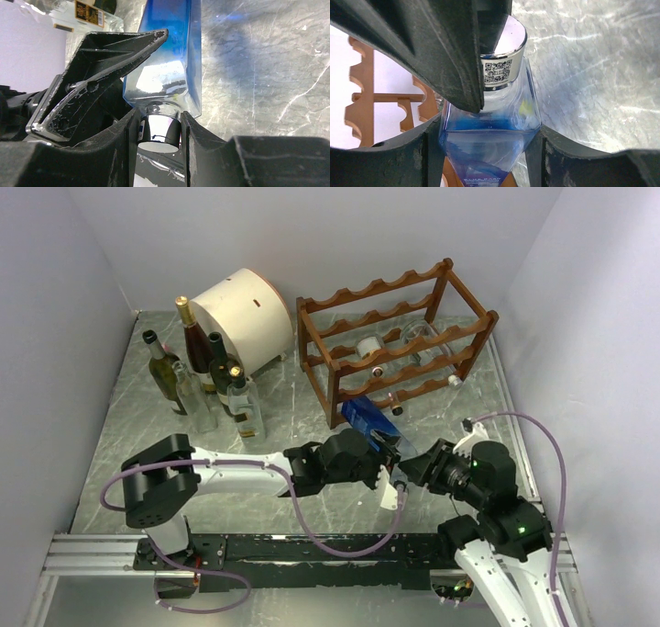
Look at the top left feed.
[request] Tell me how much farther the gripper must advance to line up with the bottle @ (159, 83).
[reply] 5mm in the pointing direction.
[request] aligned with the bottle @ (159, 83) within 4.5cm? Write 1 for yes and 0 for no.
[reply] 1
